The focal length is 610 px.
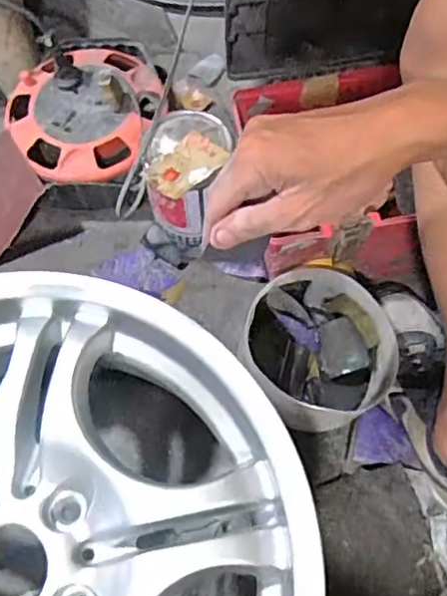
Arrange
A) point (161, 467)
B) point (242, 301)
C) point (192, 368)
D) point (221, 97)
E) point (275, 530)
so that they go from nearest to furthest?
point (275, 530), point (192, 368), point (161, 467), point (242, 301), point (221, 97)

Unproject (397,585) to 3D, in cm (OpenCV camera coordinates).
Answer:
(17.3, 28.6, 60.9)

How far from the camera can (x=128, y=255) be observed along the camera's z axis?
0.75 metres

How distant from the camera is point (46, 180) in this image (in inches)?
27.98

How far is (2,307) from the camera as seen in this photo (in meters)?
0.53

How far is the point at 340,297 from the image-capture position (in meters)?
0.68

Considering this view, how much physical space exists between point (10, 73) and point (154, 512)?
0.60m

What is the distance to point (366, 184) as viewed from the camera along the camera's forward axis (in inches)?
13.99

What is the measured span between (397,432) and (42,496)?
0.39 metres

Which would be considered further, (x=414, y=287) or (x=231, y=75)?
(x=414, y=287)

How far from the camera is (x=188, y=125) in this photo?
67.9cm

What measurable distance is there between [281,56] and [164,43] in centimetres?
30.9

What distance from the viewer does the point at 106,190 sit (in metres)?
0.73

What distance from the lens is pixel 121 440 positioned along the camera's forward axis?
660 mm

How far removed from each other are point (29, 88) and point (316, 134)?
1.690 ft

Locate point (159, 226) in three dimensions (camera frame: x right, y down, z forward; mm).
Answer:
(-79, -88, 748)

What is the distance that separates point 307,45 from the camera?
64.8cm

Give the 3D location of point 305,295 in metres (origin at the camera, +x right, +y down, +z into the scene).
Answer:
(0.094, -0.003, 0.702)

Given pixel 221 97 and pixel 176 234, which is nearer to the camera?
pixel 176 234

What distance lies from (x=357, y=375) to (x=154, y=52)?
1.797 ft

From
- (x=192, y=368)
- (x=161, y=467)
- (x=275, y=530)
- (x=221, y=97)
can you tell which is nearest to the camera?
(x=275, y=530)

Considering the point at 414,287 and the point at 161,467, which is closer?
the point at 161,467

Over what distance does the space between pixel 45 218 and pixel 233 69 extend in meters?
0.29
